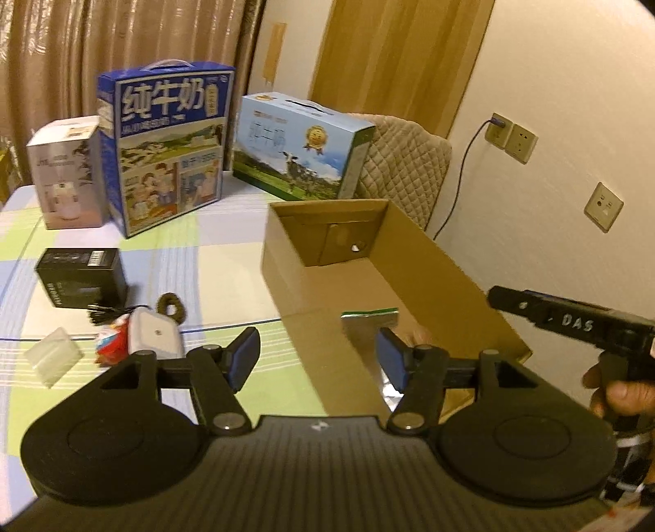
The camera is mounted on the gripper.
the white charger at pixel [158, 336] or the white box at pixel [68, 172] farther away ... The white box.
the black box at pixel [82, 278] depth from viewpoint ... 30.5 centimeters.
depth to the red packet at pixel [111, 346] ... 28.0 centimeters.
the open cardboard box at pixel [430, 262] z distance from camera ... 43.4 centimeters.
